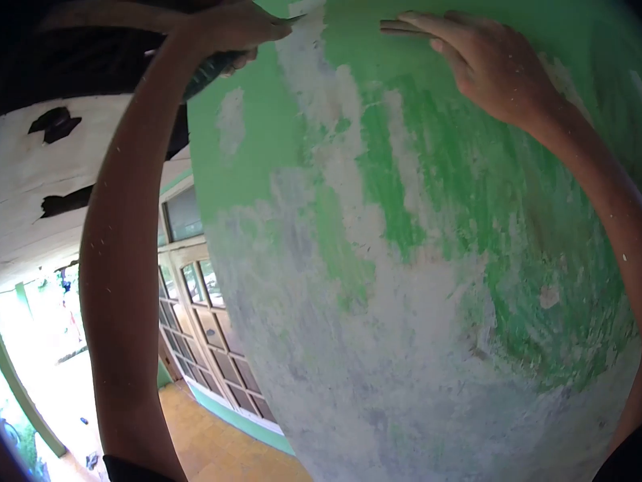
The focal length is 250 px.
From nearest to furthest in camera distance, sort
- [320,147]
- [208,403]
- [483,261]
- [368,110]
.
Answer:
1. [483,261]
2. [368,110]
3. [320,147]
4. [208,403]

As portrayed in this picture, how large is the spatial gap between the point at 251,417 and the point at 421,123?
7.259ft

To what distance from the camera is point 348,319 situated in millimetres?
282

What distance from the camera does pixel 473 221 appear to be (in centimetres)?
19.3

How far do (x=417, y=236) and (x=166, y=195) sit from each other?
1.64m

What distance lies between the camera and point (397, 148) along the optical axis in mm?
213

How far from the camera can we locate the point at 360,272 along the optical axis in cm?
26.0

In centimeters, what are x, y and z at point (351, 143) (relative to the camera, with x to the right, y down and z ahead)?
(2.9, -9.9, 23.4)

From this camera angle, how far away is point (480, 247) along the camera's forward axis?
0.19 metres

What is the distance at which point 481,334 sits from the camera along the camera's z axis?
20.6 centimetres

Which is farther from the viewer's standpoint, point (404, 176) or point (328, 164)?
point (328, 164)

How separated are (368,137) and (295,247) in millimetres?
151

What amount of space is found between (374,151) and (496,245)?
0.486ft

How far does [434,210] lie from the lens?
8.26 inches

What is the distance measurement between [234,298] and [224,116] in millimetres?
285

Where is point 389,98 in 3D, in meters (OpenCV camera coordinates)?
(0.063, -0.139, 0.204)

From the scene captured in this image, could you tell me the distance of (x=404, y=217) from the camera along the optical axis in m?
0.23

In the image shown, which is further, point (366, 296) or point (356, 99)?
point (366, 296)

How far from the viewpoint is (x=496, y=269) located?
18.9cm

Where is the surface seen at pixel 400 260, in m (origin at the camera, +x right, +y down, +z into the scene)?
(0.079, 0.019, 0.236)

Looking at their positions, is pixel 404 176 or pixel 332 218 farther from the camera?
pixel 332 218

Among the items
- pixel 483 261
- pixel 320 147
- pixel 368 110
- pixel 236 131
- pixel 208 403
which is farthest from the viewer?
pixel 208 403

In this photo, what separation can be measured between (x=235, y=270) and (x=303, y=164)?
0.641 ft
